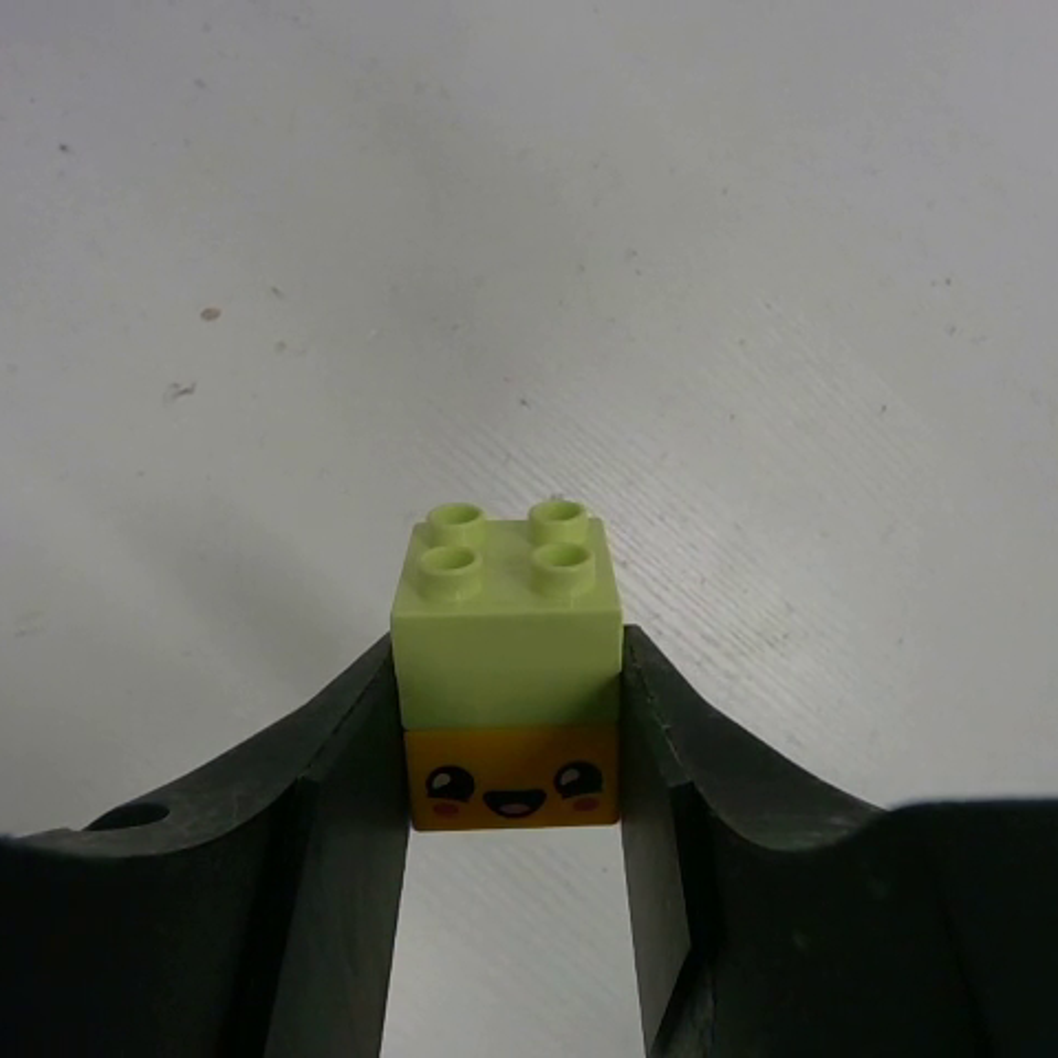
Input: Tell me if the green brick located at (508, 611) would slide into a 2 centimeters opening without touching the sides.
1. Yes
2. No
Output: 2. No
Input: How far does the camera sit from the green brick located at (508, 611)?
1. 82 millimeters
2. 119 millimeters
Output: 2. 119 millimeters
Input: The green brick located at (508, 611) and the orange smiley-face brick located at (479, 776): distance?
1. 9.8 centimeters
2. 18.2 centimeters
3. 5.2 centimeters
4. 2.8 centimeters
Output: 4. 2.8 centimeters
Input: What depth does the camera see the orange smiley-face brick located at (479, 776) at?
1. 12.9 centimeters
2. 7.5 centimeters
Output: 1. 12.9 centimeters
